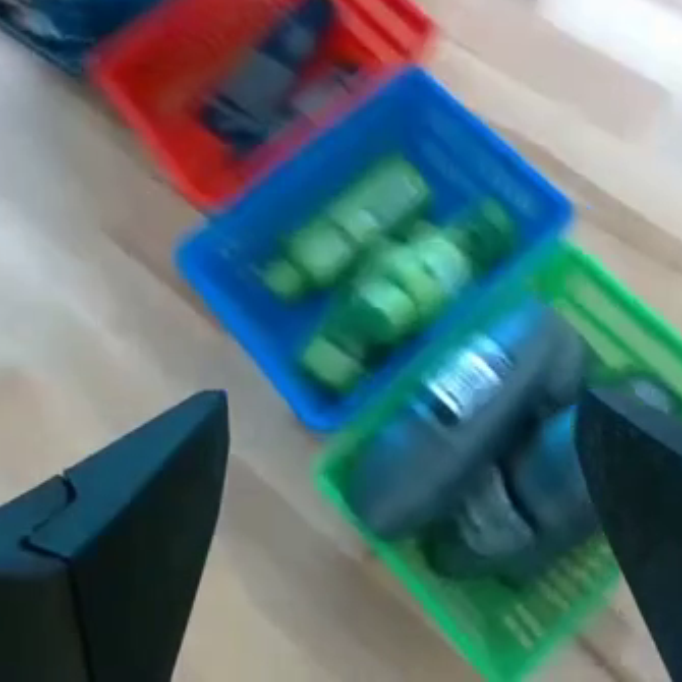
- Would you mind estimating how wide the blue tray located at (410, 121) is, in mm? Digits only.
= 153
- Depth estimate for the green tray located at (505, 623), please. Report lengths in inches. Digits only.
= 11.3
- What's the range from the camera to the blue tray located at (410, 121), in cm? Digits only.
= 34.7
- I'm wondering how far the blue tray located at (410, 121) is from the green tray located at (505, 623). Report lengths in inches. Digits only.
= 9.7
